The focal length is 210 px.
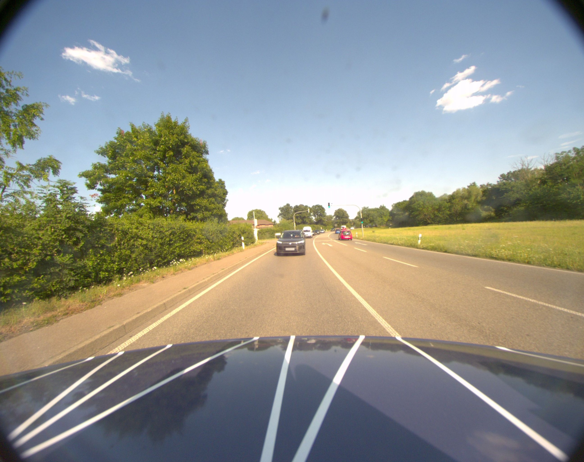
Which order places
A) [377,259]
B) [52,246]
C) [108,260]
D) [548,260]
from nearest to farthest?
1. [52,246]
2. [108,260]
3. [548,260]
4. [377,259]

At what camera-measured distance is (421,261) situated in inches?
388

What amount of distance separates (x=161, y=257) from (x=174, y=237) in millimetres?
1676

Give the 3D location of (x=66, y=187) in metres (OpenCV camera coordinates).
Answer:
(-5.81, -1.17, 5.25)

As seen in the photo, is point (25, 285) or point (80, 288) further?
point (80, 288)

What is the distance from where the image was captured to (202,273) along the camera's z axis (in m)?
7.98

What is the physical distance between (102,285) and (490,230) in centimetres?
2797

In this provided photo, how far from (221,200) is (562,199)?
59.9m

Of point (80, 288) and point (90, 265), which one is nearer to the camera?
point (80, 288)

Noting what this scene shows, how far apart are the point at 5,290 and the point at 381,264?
11.0 meters

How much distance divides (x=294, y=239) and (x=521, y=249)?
12.1 metres

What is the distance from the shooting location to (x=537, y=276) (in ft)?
21.1

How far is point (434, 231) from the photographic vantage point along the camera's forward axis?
2593 centimetres

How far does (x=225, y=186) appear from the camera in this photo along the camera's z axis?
2508 cm

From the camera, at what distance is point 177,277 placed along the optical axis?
7.38 meters

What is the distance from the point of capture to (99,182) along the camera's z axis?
14.0 m

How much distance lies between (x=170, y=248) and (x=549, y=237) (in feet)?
73.3

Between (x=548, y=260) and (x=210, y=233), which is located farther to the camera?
(x=210, y=233)

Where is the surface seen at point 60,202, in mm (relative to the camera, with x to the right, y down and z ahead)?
(-5783, -759, 5091)

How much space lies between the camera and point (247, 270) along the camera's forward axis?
919 cm

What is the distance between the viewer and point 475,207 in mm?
62379

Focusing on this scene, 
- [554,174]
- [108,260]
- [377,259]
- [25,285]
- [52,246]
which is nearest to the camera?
[25,285]

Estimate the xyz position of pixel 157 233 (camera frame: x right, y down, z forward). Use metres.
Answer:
(-5.43, 0.02, 8.18)
